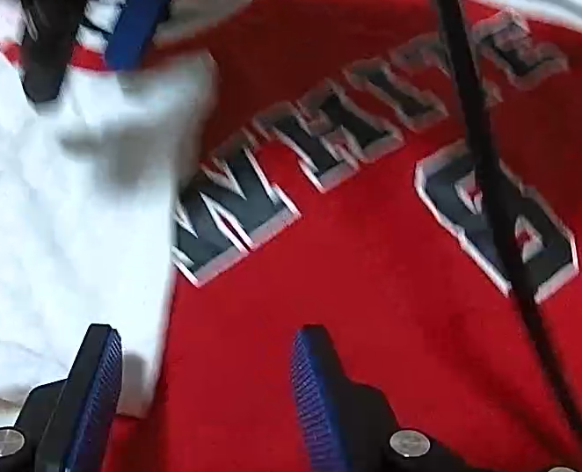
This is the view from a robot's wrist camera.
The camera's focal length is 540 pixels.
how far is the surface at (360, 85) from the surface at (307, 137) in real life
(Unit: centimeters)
Approx. 3 centimeters
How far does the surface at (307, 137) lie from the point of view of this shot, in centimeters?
Approx. 16 centimeters
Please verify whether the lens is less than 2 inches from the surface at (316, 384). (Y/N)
N
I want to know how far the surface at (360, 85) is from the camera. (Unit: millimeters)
Approx. 172 millimeters
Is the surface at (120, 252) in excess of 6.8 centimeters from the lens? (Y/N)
Y
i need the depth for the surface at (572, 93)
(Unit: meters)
Approx. 0.16 meters
